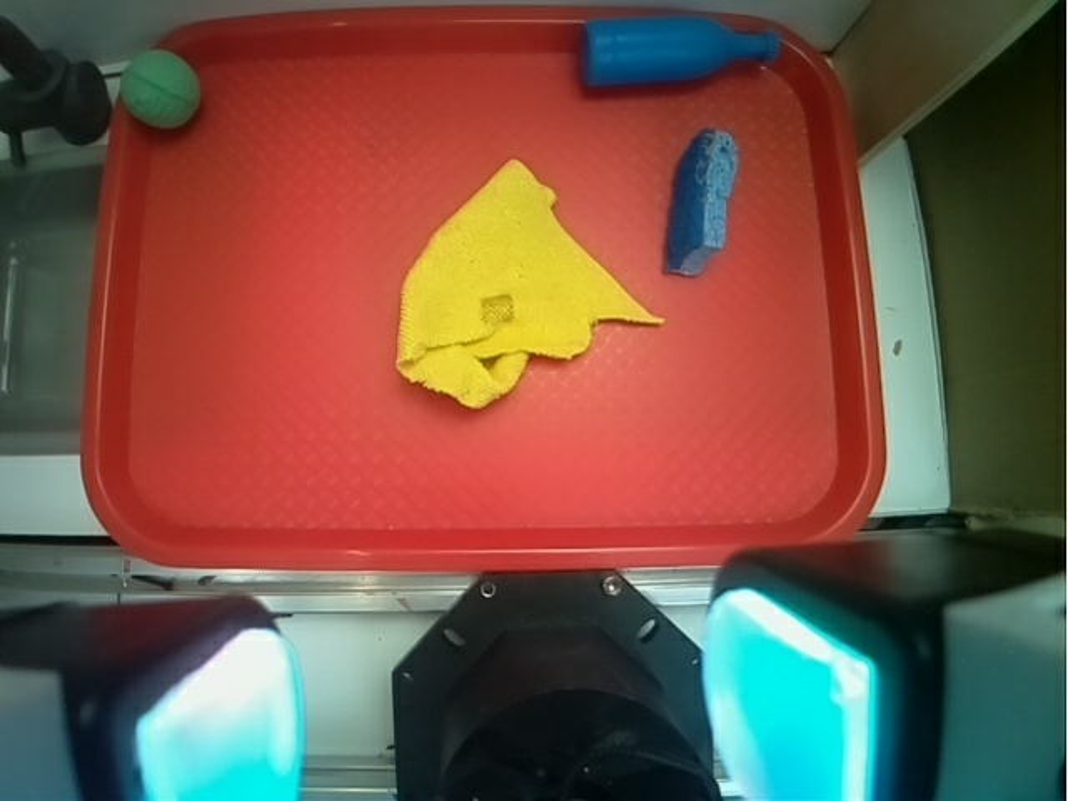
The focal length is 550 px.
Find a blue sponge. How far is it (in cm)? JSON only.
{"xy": [706, 171], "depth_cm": 27.3}
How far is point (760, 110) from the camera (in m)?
0.306
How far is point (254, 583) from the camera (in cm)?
28.2
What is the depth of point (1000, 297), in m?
0.260
